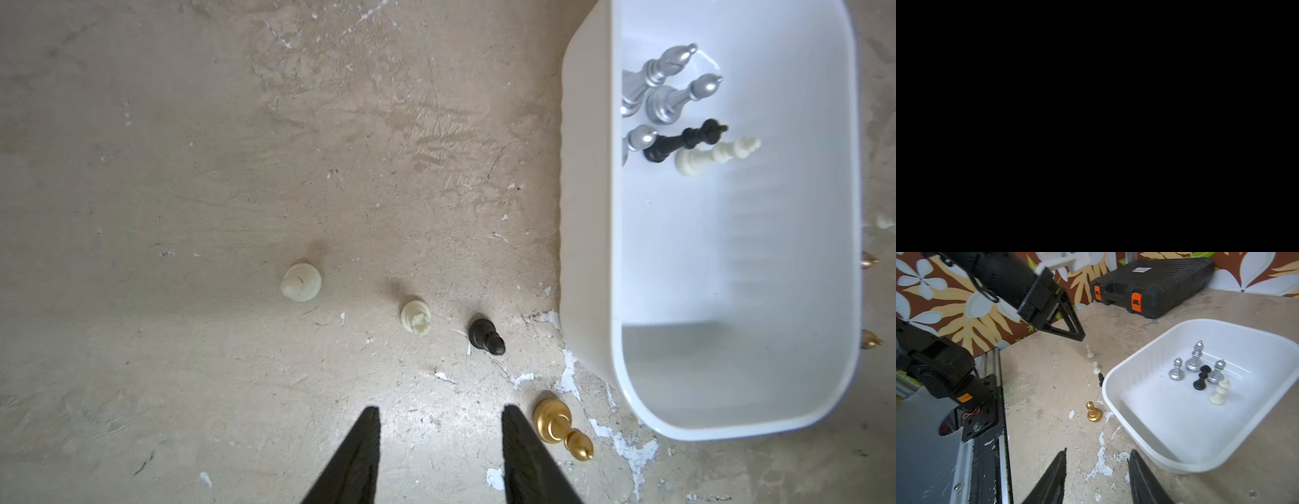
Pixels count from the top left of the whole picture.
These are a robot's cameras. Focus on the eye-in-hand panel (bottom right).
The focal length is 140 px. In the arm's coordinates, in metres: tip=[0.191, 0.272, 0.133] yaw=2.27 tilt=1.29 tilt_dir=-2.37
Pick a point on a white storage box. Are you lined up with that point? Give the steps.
White storage box: pixel (1179, 425)
Spot straight below the gripper: (1120, 496)
Error right in the picture ≈ 0.098 m
Error up in the picture ≈ 0.074 m
Picture right, in the arm's axes = (cos(yaw), sin(yaw)) = (cos(2.27), sin(2.27)) = (-0.644, 0.765)
Picture up, in the arm's axes = (-sin(yaw), cos(yaw)) = (-0.765, -0.644)
Move = error right · picture right + error up · picture up = 0.098 · (-0.644, 0.765) + 0.074 · (-0.765, -0.644) = (-0.120, 0.027) m
Goal = tip + move = (0.191, 0.272) + (-0.120, 0.027) = (0.071, 0.299) m
Length of the move = √((-0.120)² + 0.027²) = 0.123 m
Lined up (within 0.02 m)? 0.123 ≥ 0.02, so no
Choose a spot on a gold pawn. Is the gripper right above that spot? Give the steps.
Gold pawn: pixel (1093, 412)
Spot straight below the gripper: (1120, 496)
Error right in the picture ≈ -0.032 m
Error up in the picture ≈ 0.108 m
Picture right, in the arm's axes = (cos(yaw), sin(yaw)) = (cos(2.27), sin(2.27)) = (-0.644, 0.765)
Picture up, in the arm's axes = (-sin(yaw), cos(yaw)) = (-0.765, -0.644)
Move = error right · picture right + error up · picture up = -0.032 · (-0.644, 0.765) + 0.108 · (-0.765, -0.644) = (-0.062, -0.094) m
Goal = tip + move = (0.191, 0.272) + (-0.062, -0.094) = (0.129, 0.178) m
Length of the move = √((-0.062)² + (-0.094)²) = 0.113 m
Lined up (within 0.02 m)? 0.113 ≥ 0.02, so no
